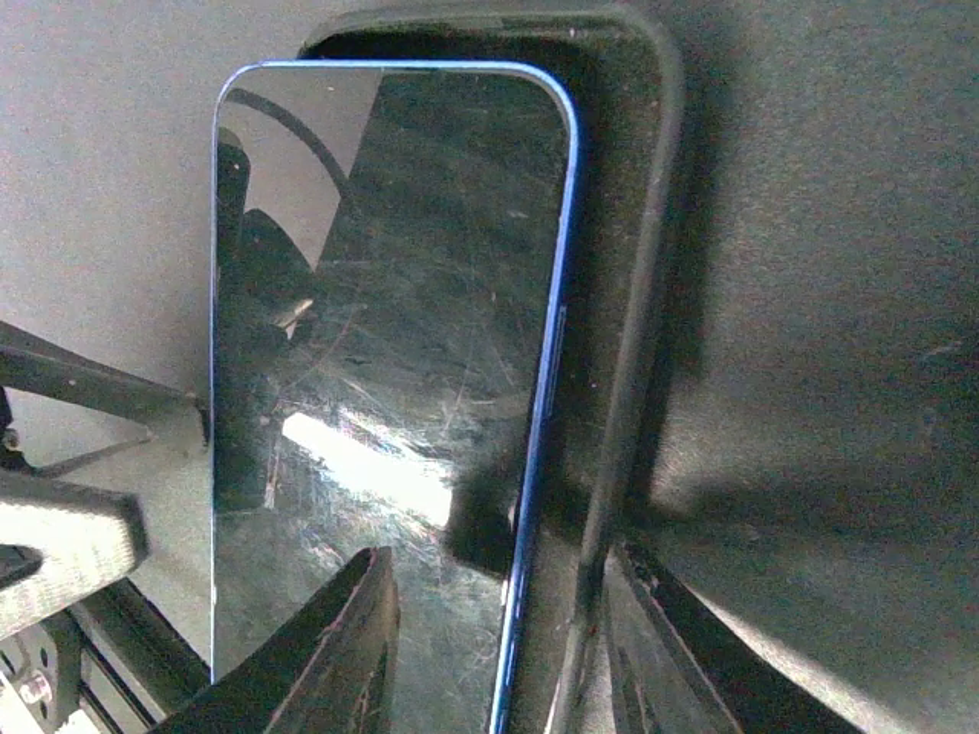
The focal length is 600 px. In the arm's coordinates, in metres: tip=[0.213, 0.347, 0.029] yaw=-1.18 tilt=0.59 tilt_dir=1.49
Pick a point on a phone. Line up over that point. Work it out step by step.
Phone: at (395, 194)
Going straight down, the gripper lands at: (516, 563)
Error right in the picture ≈ -0.021 m
Error up in the picture ≈ 0.060 m
Picture right, in the arm's axes = (cos(yaw), sin(yaw)) = (cos(-1.18), sin(-1.18)) = (0.381, -0.925)
Picture up, in the arm's axes = (-sin(yaw), cos(yaw)) = (0.925, 0.381)
Move = error right * picture right + error up * picture up = -0.021 * (0.381, -0.925) + 0.060 * (0.925, 0.381) = (0.047, 0.042) m
New position = tip + move = (0.213, 0.347) + (0.047, 0.042) = (0.260, 0.389) m
Length of the move = sqrt(0.047^2 + 0.042^2) = 0.063 m
Lined up before moving (within 0.02 m)? 0.063 >= 0.02, so no
